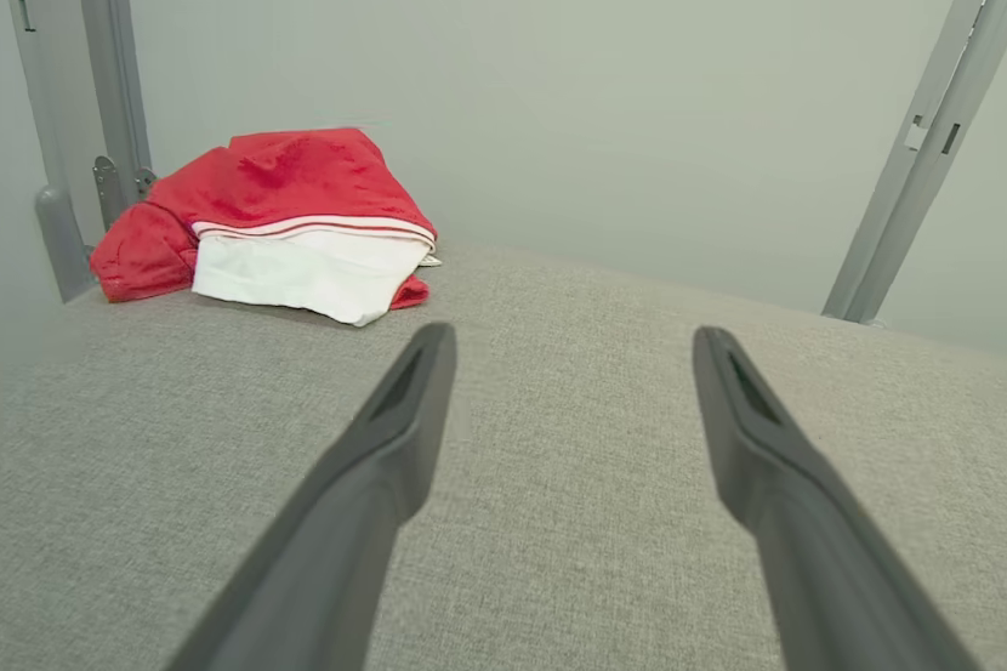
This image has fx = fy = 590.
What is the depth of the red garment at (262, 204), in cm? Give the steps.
Real size ≈ 19.6 cm
Opposite edges: (110, 231), (398, 182)
Size in the image = sqrt((398 - 110)^2 + (231 - 182)^2) = 292 px
Depth = focal length * real size / size in the image = 590 * 19.6 / 292 = 39.6 cm
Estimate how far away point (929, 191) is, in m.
0.70
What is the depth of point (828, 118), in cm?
67.2
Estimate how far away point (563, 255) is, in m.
0.80
